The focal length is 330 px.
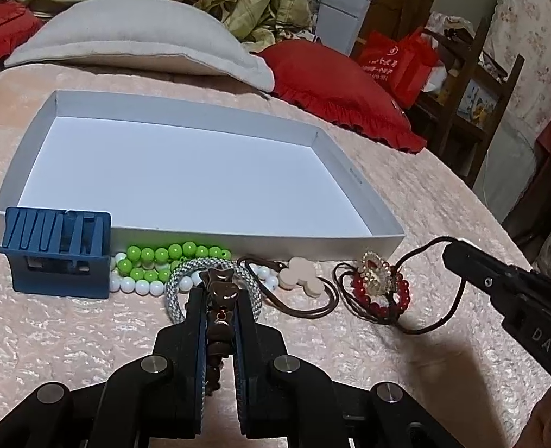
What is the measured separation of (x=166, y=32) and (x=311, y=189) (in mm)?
329

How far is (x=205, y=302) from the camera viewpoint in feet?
0.35

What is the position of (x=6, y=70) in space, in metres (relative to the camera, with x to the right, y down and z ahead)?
(-0.361, -0.219, 0.314)

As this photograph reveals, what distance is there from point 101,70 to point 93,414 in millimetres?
515

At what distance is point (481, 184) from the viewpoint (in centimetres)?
138.3

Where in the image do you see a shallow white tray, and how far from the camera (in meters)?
(328, 241), 0.264 meters

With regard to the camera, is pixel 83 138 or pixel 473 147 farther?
pixel 473 147

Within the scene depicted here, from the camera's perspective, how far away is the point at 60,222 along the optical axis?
147mm

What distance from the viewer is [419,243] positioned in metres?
0.37

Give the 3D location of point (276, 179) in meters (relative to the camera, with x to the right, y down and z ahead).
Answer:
(0.001, -0.046, 0.350)

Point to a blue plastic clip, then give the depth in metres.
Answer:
(55,252), 0.137 metres

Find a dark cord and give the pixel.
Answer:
(456, 295)

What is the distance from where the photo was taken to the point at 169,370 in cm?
6.8

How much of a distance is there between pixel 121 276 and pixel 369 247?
8.11 inches

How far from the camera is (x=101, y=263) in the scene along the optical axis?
0.543ft

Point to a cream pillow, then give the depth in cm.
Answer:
(139,35), 41.4 cm

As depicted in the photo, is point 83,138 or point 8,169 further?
point 83,138

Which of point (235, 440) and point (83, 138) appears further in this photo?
point (83, 138)

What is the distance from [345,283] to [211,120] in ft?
0.79

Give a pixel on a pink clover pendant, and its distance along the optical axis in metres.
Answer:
[296, 273], 0.249 metres

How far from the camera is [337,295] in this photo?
25.0 centimetres

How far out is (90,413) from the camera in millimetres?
56
